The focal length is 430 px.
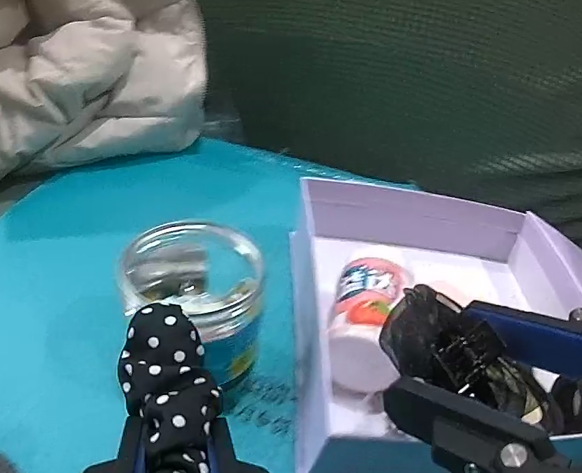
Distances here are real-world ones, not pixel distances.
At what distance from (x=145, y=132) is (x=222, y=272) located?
26.5cm

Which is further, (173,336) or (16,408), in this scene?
(16,408)

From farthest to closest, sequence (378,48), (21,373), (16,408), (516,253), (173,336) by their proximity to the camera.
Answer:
(378,48) → (516,253) → (21,373) → (16,408) → (173,336)

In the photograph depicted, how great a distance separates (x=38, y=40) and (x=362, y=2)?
360mm

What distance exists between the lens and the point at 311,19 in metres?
0.44

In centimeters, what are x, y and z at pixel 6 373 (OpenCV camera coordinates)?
(-18.1, 8.5, 22.1)

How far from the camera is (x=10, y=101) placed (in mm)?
361

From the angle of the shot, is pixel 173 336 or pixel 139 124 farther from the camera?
pixel 139 124

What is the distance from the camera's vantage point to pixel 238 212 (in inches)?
15.58

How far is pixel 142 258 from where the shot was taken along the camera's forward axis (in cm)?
22.0

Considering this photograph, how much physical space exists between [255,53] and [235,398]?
396 millimetres

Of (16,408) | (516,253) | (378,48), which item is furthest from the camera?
(378,48)

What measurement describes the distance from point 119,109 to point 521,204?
47.1 centimetres

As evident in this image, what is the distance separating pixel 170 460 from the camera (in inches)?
3.48

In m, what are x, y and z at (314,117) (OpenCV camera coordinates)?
(0.032, -0.141, 0.498)

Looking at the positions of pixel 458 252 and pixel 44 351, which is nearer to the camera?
pixel 44 351

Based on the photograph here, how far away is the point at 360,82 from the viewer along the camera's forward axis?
0.46 metres

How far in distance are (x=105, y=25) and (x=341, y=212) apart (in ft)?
1.06

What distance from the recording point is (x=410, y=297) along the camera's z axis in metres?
0.14

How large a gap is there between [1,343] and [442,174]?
1.543 ft

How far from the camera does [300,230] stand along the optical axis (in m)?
0.32

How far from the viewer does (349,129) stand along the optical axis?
490 mm

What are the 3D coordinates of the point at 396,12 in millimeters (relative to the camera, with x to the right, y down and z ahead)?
(126, -238, 404)
